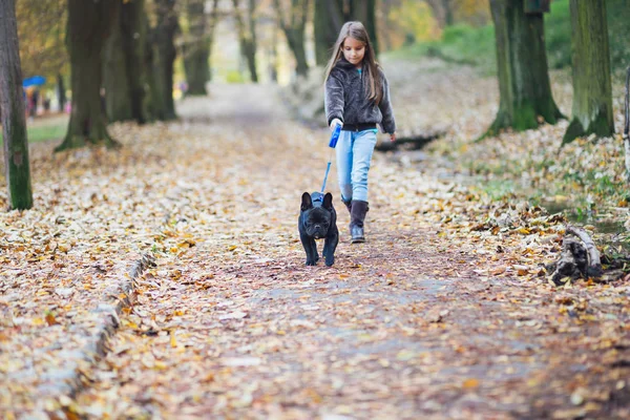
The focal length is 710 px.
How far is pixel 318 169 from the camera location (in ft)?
48.2

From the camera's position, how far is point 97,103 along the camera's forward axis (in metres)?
18.2

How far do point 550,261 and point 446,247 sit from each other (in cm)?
133

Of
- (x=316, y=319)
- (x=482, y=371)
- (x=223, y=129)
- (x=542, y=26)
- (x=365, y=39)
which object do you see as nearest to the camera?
(x=482, y=371)

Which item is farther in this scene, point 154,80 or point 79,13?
point 154,80

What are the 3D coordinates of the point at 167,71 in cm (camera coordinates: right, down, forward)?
(-620, -580, 2966)

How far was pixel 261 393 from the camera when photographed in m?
3.79

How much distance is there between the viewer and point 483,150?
14.6 meters

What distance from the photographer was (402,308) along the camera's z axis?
200 inches

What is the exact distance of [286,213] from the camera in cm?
998

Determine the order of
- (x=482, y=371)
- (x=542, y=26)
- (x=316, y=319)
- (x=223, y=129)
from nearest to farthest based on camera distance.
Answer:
(x=482, y=371)
(x=316, y=319)
(x=542, y=26)
(x=223, y=129)

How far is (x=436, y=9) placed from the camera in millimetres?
46250

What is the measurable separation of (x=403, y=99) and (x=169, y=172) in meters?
13.9

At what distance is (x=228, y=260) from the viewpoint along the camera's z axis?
23.5 feet

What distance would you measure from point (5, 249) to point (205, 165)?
352 inches

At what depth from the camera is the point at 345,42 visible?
7.03 metres

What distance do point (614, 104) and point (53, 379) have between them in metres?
14.1

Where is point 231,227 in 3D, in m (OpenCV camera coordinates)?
(-1.08, 0.22, 9.15)

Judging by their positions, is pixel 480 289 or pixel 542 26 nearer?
pixel 480 289

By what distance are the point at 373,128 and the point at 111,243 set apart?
3113mm

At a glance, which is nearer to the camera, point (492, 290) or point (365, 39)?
point (492, 290)

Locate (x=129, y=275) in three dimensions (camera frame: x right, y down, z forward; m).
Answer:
(-1.61, 0.57, 6.13)

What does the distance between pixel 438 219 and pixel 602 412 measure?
5.64m
